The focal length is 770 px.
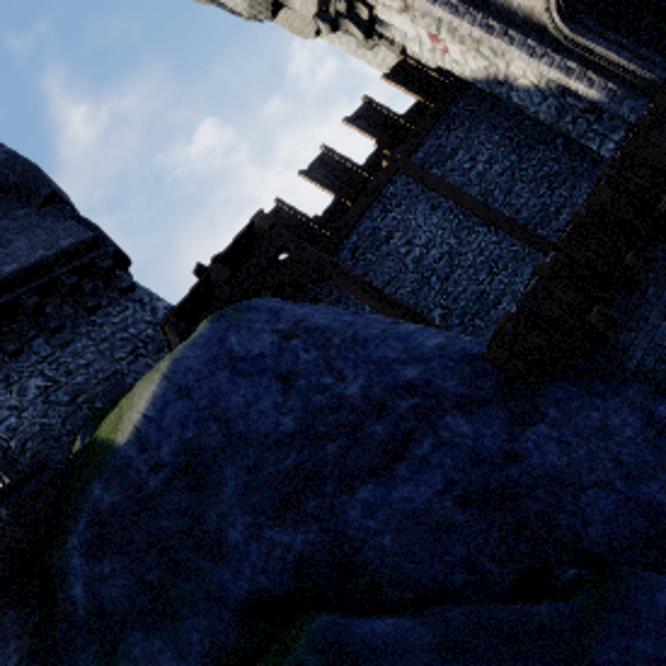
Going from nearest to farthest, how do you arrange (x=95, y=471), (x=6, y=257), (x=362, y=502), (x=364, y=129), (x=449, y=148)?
(x=362, y=502) < (x=95, y=471) < (x=6, y=257) < (x=449, y=148) < (x=364, y=129)

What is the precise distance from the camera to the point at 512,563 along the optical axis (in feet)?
25.0

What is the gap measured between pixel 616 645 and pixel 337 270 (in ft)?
30.3

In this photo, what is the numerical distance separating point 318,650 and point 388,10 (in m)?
16.4

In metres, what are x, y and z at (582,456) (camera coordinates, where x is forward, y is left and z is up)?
(8.44, -2.76, -1.41)

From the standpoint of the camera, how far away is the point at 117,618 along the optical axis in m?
8.88

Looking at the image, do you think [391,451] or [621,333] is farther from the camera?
[621,333]

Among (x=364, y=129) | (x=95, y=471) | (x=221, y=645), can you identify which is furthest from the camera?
(x=364, y=129)

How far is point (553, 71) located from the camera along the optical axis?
17.4 meters

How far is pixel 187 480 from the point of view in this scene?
982 cm

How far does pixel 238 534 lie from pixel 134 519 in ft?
5.79

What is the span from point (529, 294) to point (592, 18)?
35.1ft

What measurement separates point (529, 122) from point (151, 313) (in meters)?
11.1

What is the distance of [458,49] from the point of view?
18930 millimetres

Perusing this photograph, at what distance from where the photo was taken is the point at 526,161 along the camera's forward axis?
20111mm

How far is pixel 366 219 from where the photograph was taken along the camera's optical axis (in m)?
19.1

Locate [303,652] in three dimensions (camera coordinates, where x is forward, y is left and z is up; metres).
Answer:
(6.62, 0.26, -2.87)

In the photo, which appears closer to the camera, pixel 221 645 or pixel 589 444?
pixel 221 645

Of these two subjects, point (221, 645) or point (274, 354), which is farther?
point (274, 354)

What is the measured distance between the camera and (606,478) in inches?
320

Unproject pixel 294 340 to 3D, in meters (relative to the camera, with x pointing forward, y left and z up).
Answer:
(10.64, 0.53, -0.16)

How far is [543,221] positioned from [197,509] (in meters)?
13.0

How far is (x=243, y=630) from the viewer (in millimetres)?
7967
